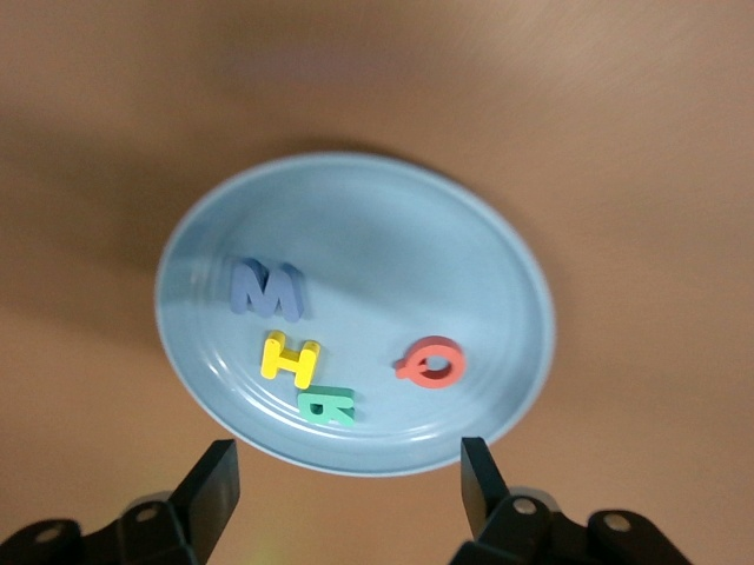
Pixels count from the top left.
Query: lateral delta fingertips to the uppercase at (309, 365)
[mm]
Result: Left: 27 millimetres.
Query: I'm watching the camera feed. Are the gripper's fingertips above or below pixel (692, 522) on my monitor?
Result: Above.
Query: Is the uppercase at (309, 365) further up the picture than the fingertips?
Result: Yes.
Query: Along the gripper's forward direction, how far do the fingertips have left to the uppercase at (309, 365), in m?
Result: Around 0.090 metres.
